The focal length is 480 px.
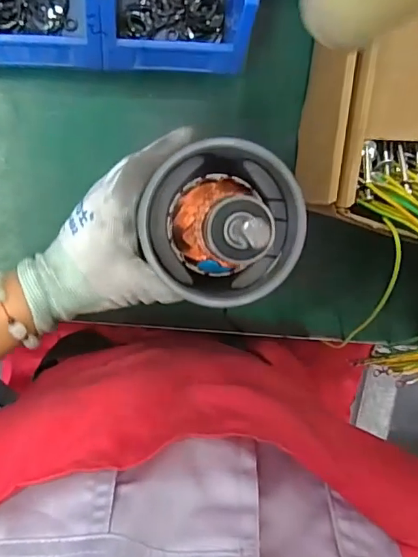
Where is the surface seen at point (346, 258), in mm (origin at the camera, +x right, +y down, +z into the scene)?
(119, -18, 436)

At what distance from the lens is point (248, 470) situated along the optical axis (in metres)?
0.236

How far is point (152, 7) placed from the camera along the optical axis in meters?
0.374

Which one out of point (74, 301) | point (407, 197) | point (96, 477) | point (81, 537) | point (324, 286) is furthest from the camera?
point (324, 286)

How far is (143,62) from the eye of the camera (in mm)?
360

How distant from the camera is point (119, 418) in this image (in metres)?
0.237

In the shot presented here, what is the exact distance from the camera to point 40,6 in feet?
1.185

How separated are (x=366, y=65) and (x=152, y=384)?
242mm

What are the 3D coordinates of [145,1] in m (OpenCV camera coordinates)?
(-0.051, -0.221, 0.372)

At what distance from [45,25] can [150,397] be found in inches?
11.80

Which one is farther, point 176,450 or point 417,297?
point 417,297

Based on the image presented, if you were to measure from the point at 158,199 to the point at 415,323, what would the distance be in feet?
1.080

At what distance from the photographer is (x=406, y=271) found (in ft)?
1.434

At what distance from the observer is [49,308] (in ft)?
1.048

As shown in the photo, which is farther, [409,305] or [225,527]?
[409,305]

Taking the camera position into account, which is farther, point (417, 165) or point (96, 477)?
point (417, 165)

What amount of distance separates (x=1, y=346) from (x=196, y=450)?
16.0 cm

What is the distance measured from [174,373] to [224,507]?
8.7 centimetres

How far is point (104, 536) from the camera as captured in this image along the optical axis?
0.639ft

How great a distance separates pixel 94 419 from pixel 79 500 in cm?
3.7

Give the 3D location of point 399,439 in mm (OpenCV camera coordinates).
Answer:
(474, 404, 1292)

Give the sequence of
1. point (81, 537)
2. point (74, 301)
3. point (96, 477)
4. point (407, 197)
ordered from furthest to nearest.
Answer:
point (407, 197) > point (74, 301) > point (96, 477) > point (81, 537)

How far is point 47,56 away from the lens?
342mm
